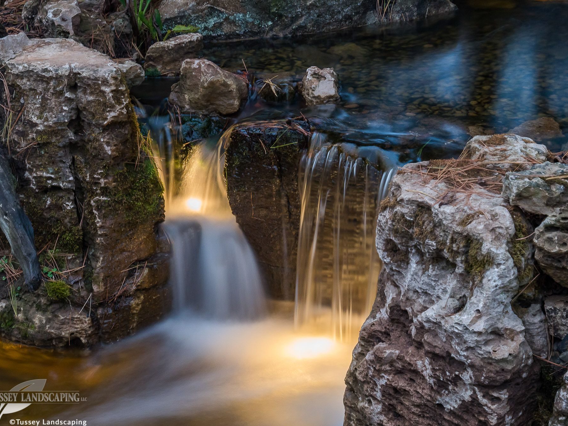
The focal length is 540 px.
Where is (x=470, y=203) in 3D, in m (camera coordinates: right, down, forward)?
(0.81, -0.04, 2.35)

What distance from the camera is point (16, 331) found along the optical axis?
406cm

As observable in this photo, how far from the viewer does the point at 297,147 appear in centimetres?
433

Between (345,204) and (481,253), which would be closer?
(481,253)

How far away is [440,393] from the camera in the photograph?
7.83 feet

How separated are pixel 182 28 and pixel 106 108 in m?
3.69

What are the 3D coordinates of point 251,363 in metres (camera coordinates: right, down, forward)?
(-0.24, 1.13, 4.08)

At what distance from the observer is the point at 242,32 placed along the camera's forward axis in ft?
25.1

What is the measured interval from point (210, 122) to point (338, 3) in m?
3.75

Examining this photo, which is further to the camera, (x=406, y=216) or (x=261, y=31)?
(x=261, y=31)

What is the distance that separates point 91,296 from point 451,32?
19.5ft

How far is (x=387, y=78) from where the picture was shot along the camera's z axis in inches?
241

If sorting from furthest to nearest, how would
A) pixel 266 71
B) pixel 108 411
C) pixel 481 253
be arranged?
1. pixel 266 71
2. pixel 108 411
3. pixel 481 253

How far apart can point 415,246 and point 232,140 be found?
2.35 metres

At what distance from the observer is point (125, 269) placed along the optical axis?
418 cm

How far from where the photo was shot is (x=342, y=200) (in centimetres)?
424

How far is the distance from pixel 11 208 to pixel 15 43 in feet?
3.99

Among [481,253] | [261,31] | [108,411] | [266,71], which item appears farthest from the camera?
[261,31]

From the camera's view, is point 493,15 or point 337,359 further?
point 493,15

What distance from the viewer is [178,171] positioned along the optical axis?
501 centimetres

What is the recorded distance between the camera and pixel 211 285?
15.2ft

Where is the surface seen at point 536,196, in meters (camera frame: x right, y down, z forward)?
(1.06, -0.07, 2.26)

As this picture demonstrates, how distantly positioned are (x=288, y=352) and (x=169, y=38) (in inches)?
184
